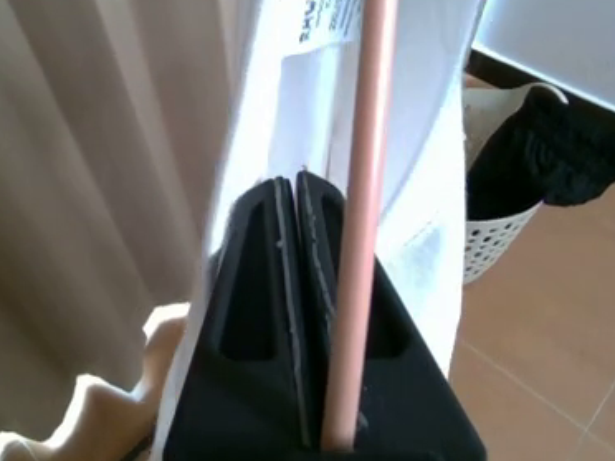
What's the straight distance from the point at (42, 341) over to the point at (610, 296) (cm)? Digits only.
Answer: 127.8
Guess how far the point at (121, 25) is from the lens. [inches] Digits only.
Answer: 28.6
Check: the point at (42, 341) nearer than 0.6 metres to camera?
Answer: no
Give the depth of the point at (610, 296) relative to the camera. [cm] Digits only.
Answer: 134.6
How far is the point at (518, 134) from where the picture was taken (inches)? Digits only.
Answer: 46.4
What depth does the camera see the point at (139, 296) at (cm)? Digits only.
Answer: 116.1
